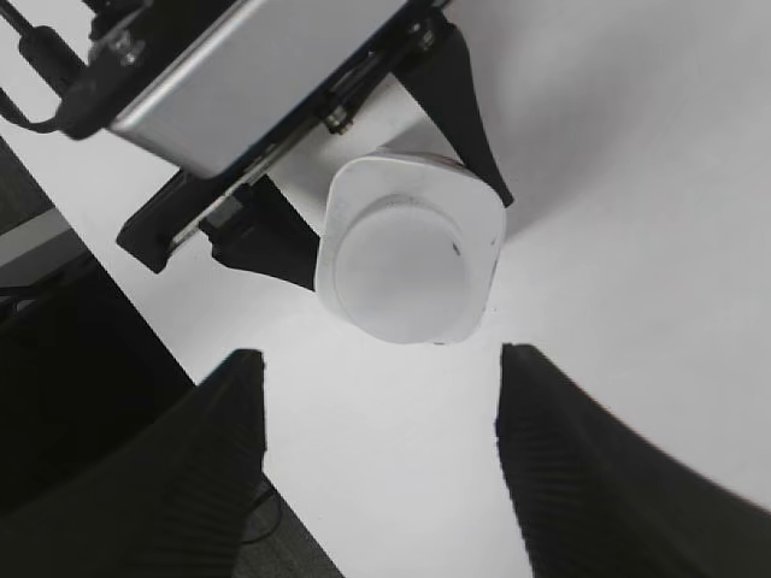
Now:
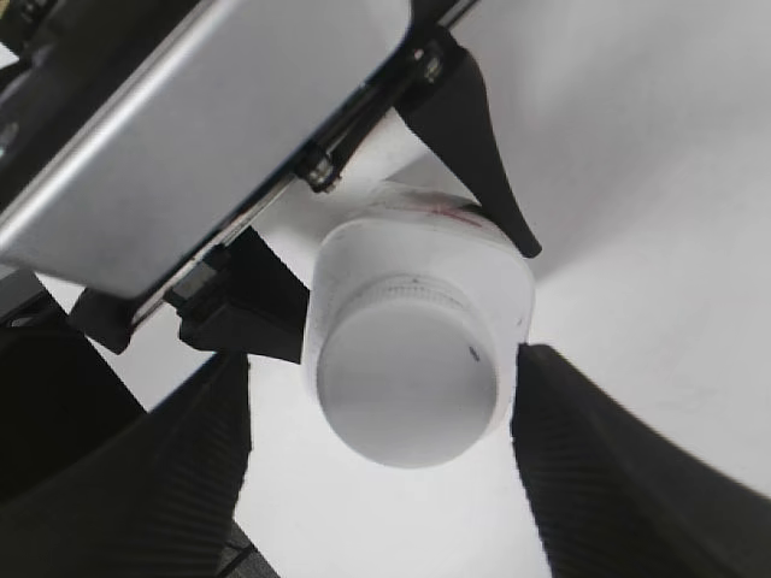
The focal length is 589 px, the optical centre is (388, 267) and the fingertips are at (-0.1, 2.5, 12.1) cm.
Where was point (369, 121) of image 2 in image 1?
[373, 81]
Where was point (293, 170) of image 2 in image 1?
[315, 113]
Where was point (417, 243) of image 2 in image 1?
[413, 174]
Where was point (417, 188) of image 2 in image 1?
[410, 150]
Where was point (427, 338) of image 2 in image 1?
[422, 237]
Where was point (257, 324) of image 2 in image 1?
[278, 248]
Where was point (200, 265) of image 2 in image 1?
[230, 199]
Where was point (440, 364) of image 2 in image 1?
[431, 257]
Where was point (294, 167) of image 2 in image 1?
[316, 110]
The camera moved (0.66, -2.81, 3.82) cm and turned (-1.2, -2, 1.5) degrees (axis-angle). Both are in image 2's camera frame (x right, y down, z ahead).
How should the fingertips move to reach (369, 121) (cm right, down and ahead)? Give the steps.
In image 1: (373, 81)
Lens distortion: small
Corrected for the turn = (373, 81) rotated by (1.2, 2, -1.5) degrees = (388, 68)
Shift in y = 68 − 121 = -53 px
Pixels from centre = 68 − 267 = -199 px
Depth = (focal length × move down − pixels from centre × move ahead) ÷ shift = (589 × (-2.81) − (-199) × 3.82) ÷ (-53) = (-1655.09 − (-760.18)) ÷ (-53) = -894.91 ÷ (-53) = 16.9 cm
Right of the camera = (x − centre x) × depth ÷ focal length = (369 − 388) × 16.9 ÷ 589 = -0.5 cm
Down from the camera = (y − centre y) × depth ÷ focal length = (121 − 267) × 16.9 ÷ 589 = -4.2 cm
Offset = (right, down, depth) − fingertips = (-0.5, -4.2, 16.9) − (-0.1, 2.5, 12.1) = (-0.4, -6.7, 4.8) cm
Would the fingertips close on that exact spot? no
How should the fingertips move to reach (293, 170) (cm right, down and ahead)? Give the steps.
In image 1: (315, 113)
Lens distortion: small
Corrected for the turn = (315, 113) rotated by (1.2, 2, -1.5) degrees = (331, 102)
Shift in y = 102 − 170 = -68 px
Pixels from centre = 102 − 267 = -165 px
Depth = (focal length × move down − pixels from centre × move ahead) ÷ shift = (589 × (-2.81) − (-165) × 3.82) ÷ (-68) = (-1655.09 − (-630.3)) ÷ (-68) = -1024.79 ÷ (-68) = 15.1 cm
Right of the camera = (x − centre x) × depth ÷ focal length = (293 − 388) × 15.1 ÷ 589 = -2.4 cm
Down from the camera = (y − centre y) × depth ÷ focal length = (170 − 267) × 15.1 ÷ 589 = -2.5 cm
Offset = (right, down, depth) − fingertips = (-2.4, -2.5, 15.1) − (-0.1, 2.5, 12.1) = (-2.3, -5.0, 3.0) cm
Would the fingertips close on that exact spot? no
